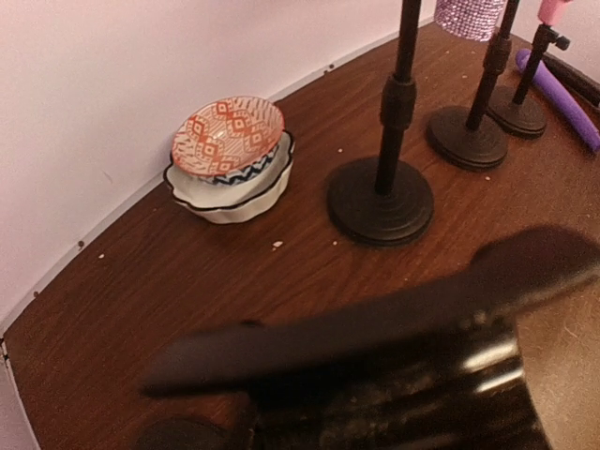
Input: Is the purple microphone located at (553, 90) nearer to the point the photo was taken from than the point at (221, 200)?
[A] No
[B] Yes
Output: [A]
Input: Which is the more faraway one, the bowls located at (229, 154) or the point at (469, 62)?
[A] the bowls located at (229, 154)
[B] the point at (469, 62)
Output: [B]
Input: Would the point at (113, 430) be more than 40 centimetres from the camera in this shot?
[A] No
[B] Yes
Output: [A]
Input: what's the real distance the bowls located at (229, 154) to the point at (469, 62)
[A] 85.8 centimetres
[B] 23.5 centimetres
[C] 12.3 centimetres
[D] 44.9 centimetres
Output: [D]
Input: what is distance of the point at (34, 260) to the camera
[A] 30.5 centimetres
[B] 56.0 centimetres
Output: [A]
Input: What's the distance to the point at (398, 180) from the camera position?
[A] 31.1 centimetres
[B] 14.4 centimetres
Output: [A]
